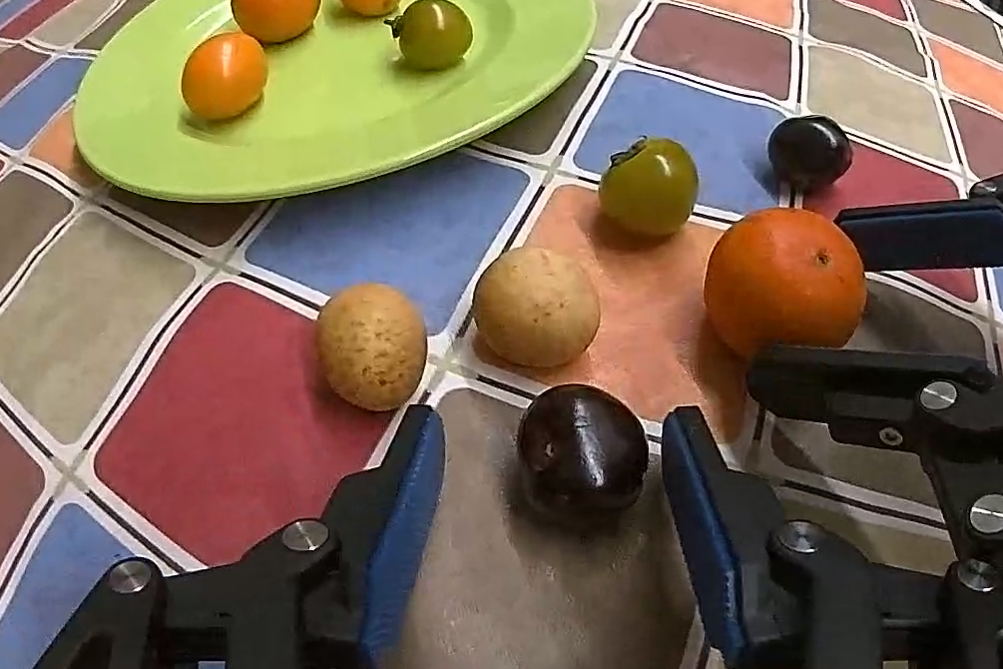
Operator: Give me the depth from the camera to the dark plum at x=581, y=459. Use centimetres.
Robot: 11.2cm
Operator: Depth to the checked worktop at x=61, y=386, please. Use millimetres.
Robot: 131mm
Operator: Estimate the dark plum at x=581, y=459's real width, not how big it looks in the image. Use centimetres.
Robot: 2.6cm
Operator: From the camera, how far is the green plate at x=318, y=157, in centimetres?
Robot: 16.8cm
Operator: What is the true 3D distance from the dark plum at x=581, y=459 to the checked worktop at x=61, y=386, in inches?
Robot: 5.7in
